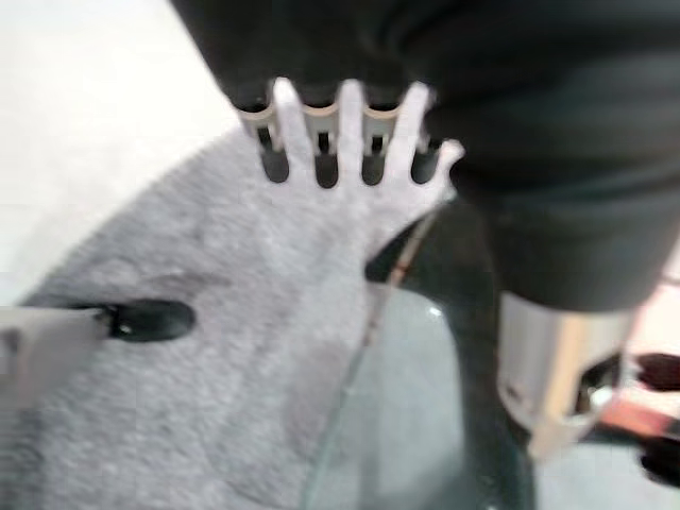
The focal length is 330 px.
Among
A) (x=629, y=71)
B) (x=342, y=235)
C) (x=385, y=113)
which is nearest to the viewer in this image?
(x=629, y=71)

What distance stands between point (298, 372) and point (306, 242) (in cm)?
25.7

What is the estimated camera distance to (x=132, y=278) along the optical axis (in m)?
0.549

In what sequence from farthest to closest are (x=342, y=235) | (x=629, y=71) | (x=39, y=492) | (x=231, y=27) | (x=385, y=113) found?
(x=342, y=235)
(x=39, y=492)
(x=385, y=113)
(x=231, y=27)
(x=629, y=71)

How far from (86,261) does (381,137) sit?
0.579m

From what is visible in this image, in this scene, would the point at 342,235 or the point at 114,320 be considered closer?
the point at 114,320

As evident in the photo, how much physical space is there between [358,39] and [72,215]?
0.648m

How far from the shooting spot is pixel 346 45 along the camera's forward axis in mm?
66

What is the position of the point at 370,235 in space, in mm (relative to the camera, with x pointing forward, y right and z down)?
(743, 52, -87)

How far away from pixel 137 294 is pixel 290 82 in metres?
0.570

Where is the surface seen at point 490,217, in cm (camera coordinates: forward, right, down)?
(5.4, 2.4, -0.9)

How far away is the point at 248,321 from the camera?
0.608m

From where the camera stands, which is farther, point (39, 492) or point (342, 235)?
point (342, 235)

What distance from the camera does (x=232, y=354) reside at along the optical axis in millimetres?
588

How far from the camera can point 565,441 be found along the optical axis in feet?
0.263

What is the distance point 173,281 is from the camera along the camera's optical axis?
0.571 metres

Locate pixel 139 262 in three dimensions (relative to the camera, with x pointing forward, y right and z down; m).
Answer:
(0.556, -0.348, -0.019)

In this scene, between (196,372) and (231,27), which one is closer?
(231,27)

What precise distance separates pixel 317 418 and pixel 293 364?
0.111 m

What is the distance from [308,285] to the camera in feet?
2.178

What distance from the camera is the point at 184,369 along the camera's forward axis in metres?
0.557

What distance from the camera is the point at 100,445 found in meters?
0.499

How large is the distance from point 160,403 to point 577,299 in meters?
0.625
